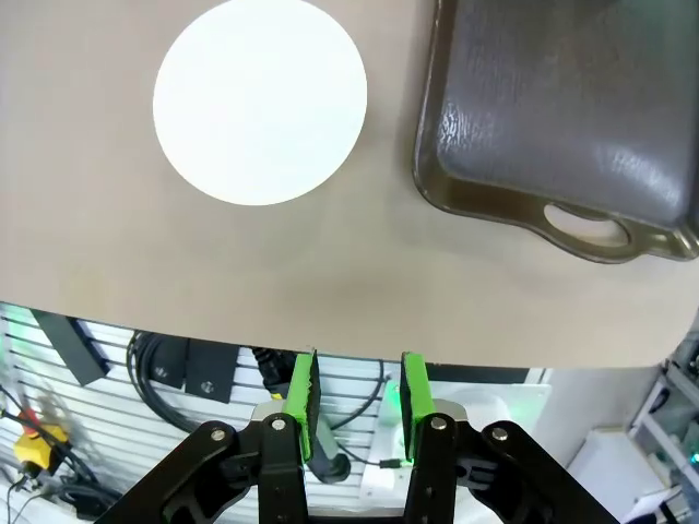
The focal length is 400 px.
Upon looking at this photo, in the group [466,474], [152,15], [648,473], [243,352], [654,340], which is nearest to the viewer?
[466,474]

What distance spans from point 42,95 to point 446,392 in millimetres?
518

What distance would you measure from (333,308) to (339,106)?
14.3 cm

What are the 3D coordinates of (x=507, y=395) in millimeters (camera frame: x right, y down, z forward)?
(207, 166, 478)

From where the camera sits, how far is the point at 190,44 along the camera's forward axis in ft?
0.549

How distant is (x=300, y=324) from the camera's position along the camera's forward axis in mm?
282

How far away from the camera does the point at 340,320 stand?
11.08 inches

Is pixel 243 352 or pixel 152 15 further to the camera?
pixel 243 352

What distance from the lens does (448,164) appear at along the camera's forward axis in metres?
0.244

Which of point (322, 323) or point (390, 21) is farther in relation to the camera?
point (322, 323)

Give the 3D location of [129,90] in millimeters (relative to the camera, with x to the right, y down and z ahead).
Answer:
(-148, -121, 217)

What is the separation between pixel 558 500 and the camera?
0.073 m

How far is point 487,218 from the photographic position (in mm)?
235

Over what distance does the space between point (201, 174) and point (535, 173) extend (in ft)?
0.698

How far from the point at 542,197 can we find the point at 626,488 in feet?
6.118

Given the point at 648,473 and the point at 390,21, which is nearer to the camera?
the point at 390,21

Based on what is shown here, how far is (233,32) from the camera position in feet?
0.548

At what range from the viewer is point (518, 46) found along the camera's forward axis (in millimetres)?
215

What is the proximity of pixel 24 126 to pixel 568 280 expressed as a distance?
0.444m

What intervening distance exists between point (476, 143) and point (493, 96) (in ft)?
0.111

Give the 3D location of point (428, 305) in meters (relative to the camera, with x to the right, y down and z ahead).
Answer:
(0.056, 0.025, 0.280)

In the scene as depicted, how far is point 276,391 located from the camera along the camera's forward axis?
1.383ft

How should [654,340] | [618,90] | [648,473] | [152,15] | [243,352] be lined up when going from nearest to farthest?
[152,15] → [618,90] → [654,340] → [243,352] → [648,473]
